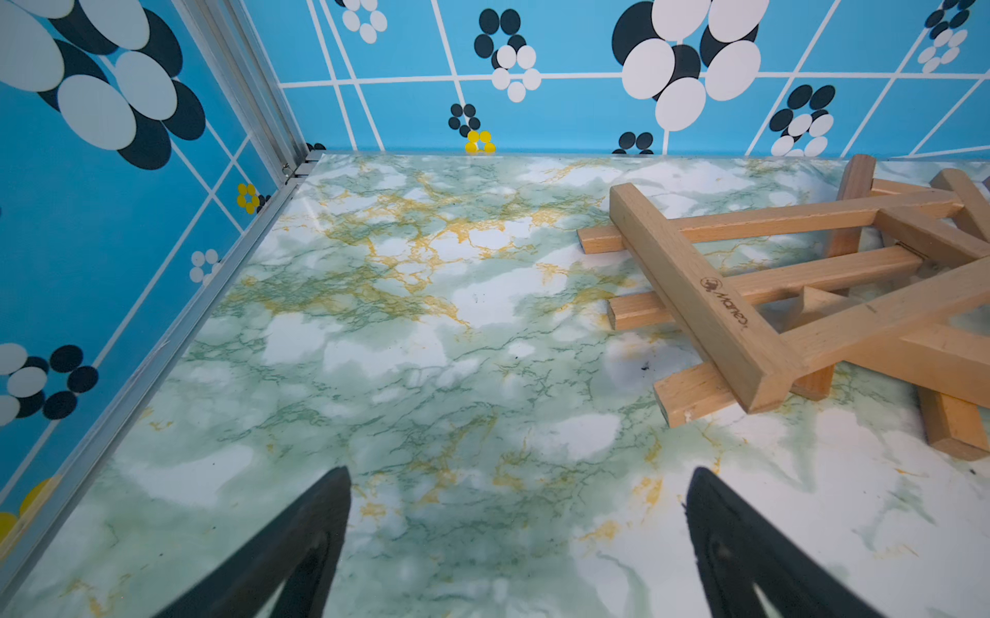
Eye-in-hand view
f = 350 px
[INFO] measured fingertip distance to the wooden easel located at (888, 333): 0.223 metres
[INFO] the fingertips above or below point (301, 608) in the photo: above
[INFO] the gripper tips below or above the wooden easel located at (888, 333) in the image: below
